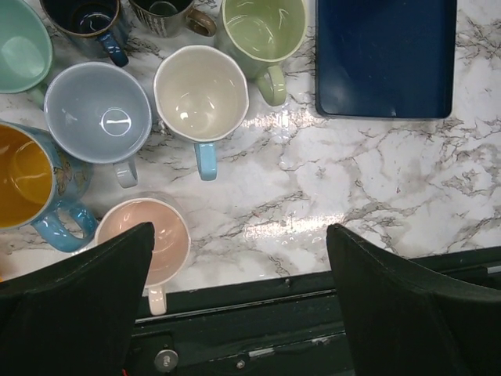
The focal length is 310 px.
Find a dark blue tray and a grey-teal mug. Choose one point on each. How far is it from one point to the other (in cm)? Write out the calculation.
Dark blue tray: at (385, 51), depth ≈ 42.5 cm
Grey-teal mug: at (96, 109), depth ≈ 31.2 cm
Difference in the image plane ≈ 36.3 cm
Depth difference = 42.5 − 31.2 = 11.3 cm
Distance = √(difference in the image plane² + depth difference²) = √(36.3² + 11.3²) = 38.0 cm
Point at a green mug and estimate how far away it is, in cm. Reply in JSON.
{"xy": [260, 33], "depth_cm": 38.0}
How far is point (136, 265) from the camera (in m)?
0.13
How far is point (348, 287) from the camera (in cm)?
11.8
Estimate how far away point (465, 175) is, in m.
0.48
